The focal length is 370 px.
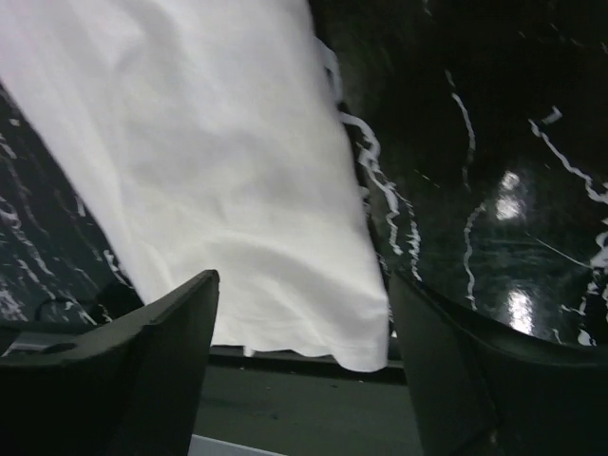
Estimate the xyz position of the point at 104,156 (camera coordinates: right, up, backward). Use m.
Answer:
(-0.135, 0.050, -0.245)

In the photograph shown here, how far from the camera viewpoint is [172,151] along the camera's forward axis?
0.718ft

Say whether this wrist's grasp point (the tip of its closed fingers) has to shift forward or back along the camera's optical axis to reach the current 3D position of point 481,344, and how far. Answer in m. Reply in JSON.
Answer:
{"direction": "back", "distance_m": 0.073}

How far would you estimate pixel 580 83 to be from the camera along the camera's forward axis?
135 mm

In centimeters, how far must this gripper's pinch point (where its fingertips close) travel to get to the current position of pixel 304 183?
6.5

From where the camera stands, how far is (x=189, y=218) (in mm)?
232

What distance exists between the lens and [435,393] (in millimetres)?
100

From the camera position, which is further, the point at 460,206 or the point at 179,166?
the point at 179,166

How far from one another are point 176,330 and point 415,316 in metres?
0.072

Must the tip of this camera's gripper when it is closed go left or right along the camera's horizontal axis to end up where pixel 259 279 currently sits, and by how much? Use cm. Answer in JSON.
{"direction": "left", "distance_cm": 2.8}

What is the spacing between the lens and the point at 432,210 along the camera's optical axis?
18.2 cm

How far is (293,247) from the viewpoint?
0.212 meters

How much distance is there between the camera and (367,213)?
19.6cm

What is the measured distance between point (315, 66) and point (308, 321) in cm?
14.4

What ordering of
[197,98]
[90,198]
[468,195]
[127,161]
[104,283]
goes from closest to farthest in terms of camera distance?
[468,195] → [197,98] → [127,161] → [90,198] → [104,283]

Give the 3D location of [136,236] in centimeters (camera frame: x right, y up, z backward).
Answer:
(-12.4, -0.3, -26.7)

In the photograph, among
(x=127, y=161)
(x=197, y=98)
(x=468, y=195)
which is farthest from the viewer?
(x=127, y=161)

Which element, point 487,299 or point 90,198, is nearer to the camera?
point 487,299

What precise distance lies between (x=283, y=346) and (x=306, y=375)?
0.059 meters

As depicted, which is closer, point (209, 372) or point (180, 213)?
point (180, 213)

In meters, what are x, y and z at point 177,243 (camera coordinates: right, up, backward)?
(-0.087, -0.008, -0.246)

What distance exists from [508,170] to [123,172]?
0.741ft

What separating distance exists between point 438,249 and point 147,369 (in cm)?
15.1

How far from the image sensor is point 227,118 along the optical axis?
0.193 metres

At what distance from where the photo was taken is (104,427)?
68 mm

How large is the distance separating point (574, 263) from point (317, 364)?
0.597 ft

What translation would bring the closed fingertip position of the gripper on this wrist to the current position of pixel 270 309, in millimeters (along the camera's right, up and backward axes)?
(-22, -29, -84)
